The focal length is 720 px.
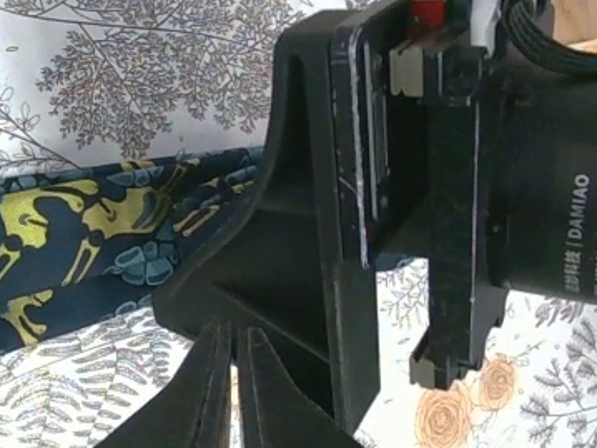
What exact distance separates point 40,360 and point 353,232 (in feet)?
0.46

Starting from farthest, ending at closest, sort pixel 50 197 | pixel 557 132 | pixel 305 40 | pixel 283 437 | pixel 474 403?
1. pixel 474 403
2. pixel 50 197
3. pixel 557 132
4. pixel 305 40
5. pixel 283 437

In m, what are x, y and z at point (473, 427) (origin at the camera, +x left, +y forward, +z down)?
(-0.088, 0.366, 0.103)

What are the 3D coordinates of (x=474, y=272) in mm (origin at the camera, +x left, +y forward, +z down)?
(-39, 160, 11)

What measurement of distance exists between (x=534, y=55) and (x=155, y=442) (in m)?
0.12

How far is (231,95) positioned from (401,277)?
0.389 ft

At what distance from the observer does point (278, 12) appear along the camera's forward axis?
0.981 feet

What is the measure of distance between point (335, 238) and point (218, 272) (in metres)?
0.06

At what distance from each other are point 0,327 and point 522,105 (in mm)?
169

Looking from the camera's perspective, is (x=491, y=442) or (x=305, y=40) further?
(x=491, y=442)

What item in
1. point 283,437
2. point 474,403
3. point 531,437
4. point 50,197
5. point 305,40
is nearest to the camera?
point 283,437

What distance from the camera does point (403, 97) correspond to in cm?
15.3

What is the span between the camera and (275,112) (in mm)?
146

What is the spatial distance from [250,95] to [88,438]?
0.478ft

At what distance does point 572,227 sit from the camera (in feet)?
0.51

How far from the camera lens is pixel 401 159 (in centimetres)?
15.7

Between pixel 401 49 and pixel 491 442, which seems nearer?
pixel 401 49

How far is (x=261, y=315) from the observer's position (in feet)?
0.62

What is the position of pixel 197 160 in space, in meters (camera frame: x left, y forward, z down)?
(0.038, 0.263, -0.023)

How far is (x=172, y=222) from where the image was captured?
0.26 m

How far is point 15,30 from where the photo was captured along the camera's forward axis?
0.24m

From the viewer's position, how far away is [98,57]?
0.25 metres

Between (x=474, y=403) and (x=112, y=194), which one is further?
(x=474, y=403)
